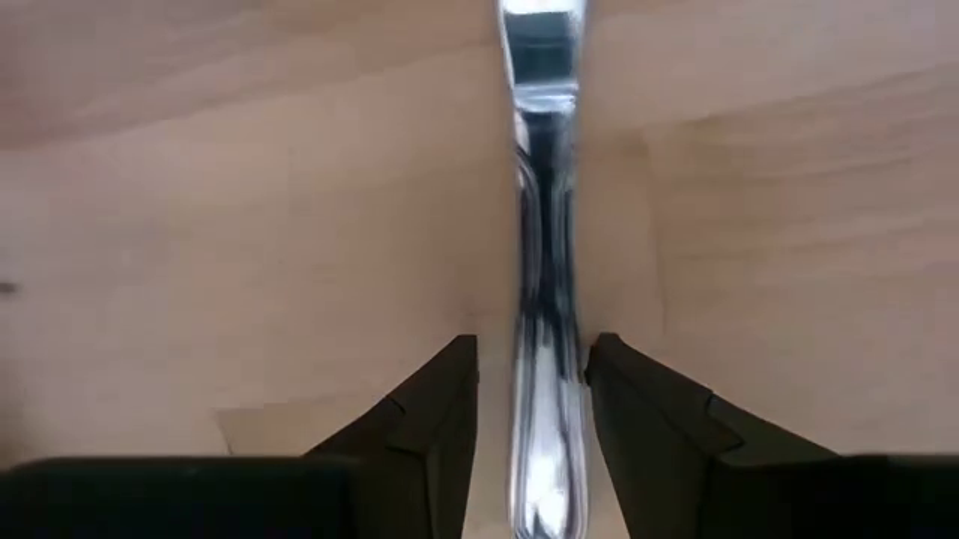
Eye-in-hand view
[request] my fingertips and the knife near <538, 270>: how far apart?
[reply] 2.1cm
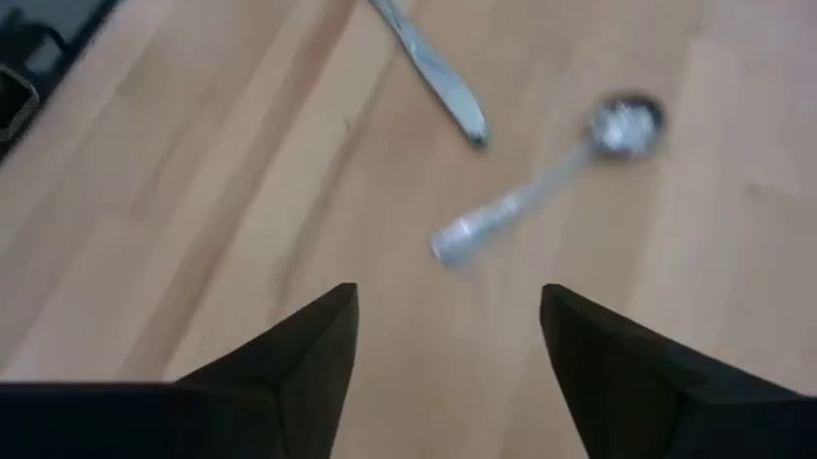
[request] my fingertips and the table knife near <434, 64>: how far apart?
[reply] 23.4cm
